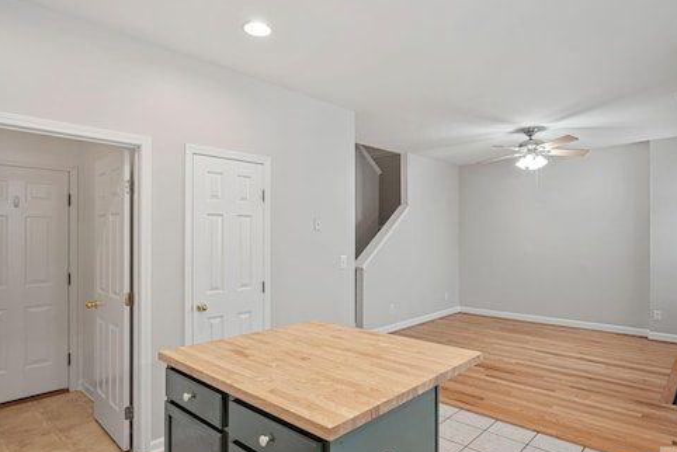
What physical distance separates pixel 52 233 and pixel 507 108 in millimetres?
4379

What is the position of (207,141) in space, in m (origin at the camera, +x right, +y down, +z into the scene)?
(-0.94, -0.61, 3.14)

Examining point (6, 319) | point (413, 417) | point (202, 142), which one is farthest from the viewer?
point (6, 319)

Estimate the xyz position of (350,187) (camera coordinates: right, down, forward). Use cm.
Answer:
(13, -38, 429)

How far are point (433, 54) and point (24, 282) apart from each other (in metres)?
3.82

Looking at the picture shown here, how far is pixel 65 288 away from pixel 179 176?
1.93 m

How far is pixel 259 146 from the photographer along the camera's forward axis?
11.4ft

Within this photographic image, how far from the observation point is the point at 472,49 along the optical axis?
2.88 meters

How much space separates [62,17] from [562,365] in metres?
5.24

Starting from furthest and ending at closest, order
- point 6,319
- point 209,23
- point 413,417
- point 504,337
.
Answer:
1. point 504,337
2. point 6,319
3. point 209,23
4. point 413,417

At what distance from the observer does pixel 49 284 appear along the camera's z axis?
391cm

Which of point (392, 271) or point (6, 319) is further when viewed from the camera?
point (392, 271)

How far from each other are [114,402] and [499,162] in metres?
6.35

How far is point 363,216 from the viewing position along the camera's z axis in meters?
7.64

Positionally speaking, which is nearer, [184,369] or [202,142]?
[184,369]

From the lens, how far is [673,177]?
17.6 ft

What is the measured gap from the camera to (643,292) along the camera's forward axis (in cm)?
577

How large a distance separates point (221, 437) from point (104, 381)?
2.06 m

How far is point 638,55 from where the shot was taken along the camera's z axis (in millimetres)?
2889

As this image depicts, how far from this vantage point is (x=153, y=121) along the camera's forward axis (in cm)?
287

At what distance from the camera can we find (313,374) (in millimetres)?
1618

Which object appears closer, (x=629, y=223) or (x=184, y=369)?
(x=184, y=369)

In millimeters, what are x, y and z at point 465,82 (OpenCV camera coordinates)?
(1042, -1174, 3484)
